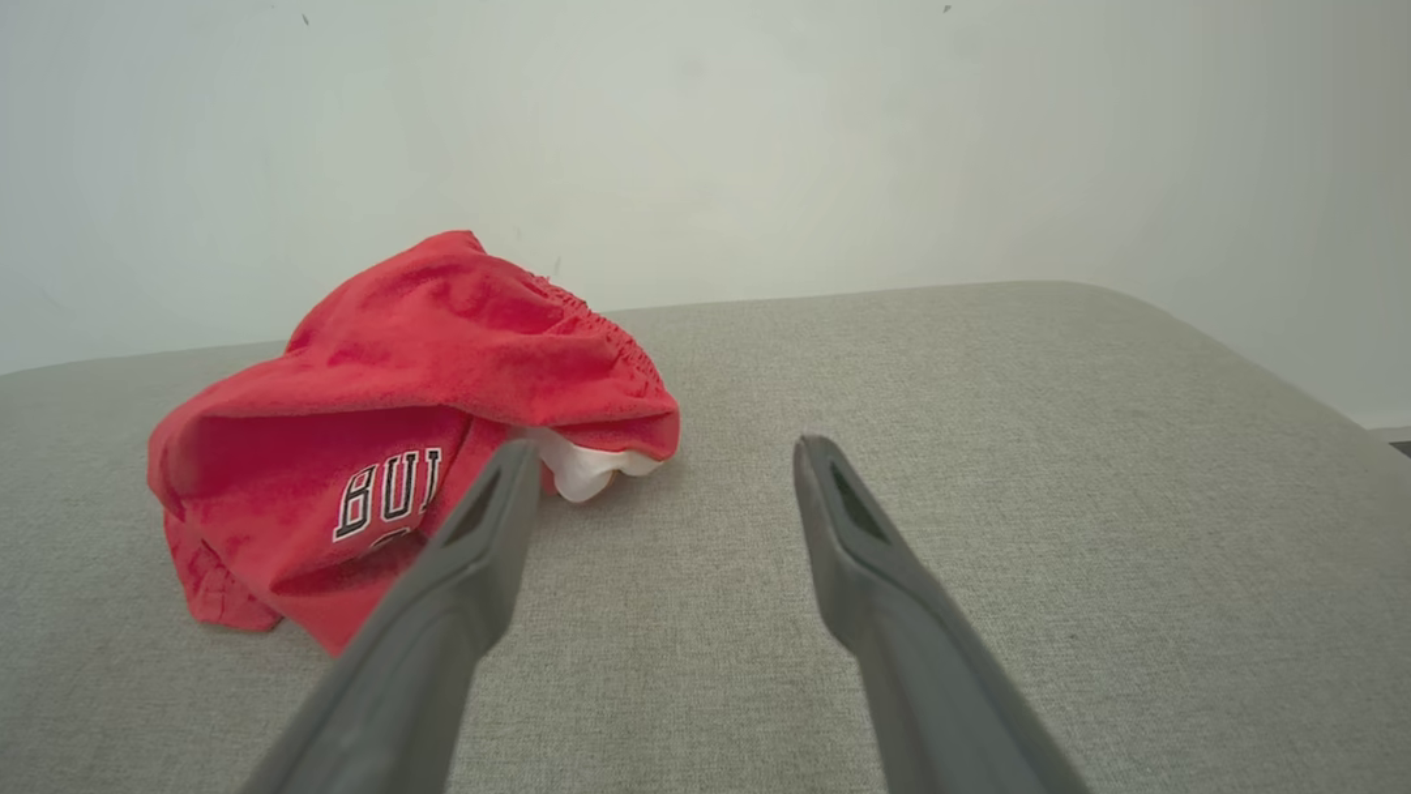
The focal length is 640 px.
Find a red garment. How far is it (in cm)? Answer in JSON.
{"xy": [319, 459], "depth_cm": 22.6}
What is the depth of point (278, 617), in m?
0.249
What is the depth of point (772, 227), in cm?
65.9
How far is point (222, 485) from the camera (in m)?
0.226
